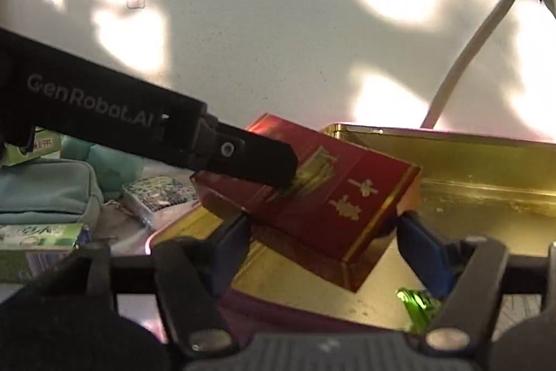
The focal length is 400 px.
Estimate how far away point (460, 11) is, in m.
0.417
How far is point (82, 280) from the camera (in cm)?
7.2
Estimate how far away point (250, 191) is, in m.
0.145
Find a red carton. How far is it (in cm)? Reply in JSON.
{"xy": [326, 222], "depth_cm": 13.2}
